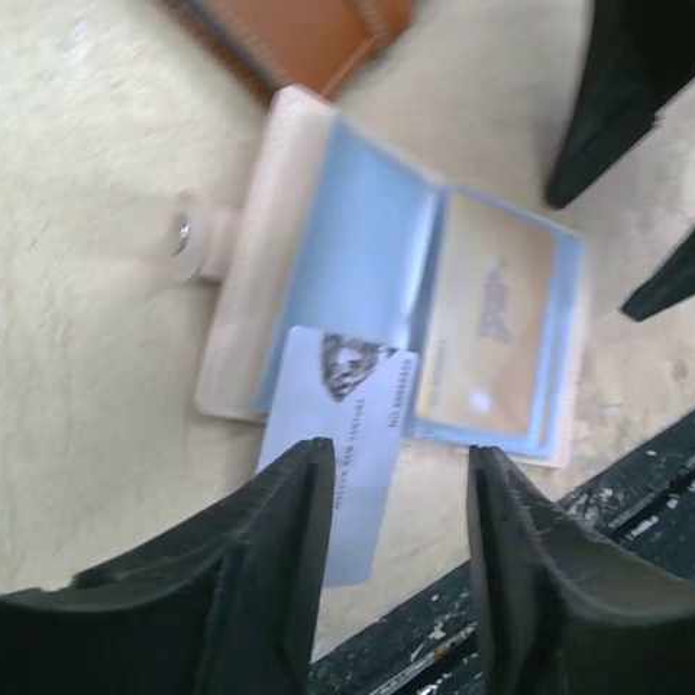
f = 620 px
Operator: Reading this photo right to left, which comes first, the yellow credit card seen at (479, 375) or the brown wallet?
Robot: the yellow credit card
Operator: If the photo were rotated 90 degrees clockwise, which would be further left: the brown wallet or the yellow credit card seen at (479, 375)?
Robot: the yellow credit card
Operator: A point one quarter of the way from the yellow credit card seen at (479, 375) toward the brown wallet lies on which side of the yellow credit card seen at (479, 375), left or right?
Robot: left
Operator: Sweeping your gaze down the frame from its upper edge, which would you notice first, the yellow credit card seen at (479, 375) or the brown wallet?
Robot: the brown wallet
